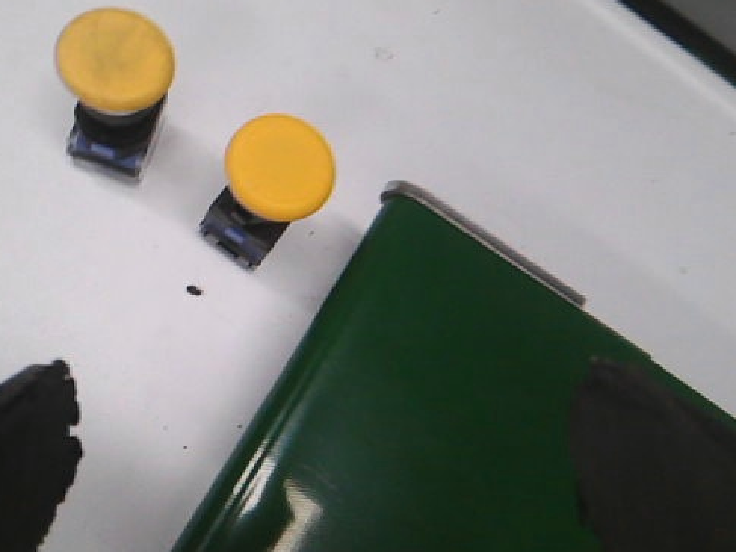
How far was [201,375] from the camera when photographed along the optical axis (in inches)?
11.62

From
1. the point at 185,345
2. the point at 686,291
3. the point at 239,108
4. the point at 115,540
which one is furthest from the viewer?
the point at 686,291

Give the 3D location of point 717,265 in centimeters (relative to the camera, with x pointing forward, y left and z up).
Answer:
(38.5, -17.5, 0.6)

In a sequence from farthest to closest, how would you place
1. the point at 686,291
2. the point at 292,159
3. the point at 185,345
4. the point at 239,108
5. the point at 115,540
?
the point at 686,291 > the point at 239,108 > the point at 185,345 > the point at 115,540 > the point at 292,159

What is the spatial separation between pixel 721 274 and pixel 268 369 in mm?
236

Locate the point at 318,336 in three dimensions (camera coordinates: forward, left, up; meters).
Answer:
(0.247, 0.017, -0.020)

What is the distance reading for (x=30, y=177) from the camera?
0.959 feet

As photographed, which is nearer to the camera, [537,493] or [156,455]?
[537,493]

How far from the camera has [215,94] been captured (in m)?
0.324

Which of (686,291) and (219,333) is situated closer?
(219,333)

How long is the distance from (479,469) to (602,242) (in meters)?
0.160

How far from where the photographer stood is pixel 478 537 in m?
0.246

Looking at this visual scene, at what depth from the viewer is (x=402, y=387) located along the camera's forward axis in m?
0.249

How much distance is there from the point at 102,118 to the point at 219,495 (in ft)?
0.440

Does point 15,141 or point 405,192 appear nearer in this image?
point 405,192

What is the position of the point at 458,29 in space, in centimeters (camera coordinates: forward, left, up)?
(37.0, -4.5, 12.3)

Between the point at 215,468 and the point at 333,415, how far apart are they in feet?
0.248

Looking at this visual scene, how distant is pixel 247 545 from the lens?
0.222 m

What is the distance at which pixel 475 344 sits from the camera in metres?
0.260

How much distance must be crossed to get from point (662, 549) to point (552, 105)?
318mm

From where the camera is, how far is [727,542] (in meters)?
0.077

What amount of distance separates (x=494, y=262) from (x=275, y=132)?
0.090 m

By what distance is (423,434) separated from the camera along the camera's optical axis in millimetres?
248
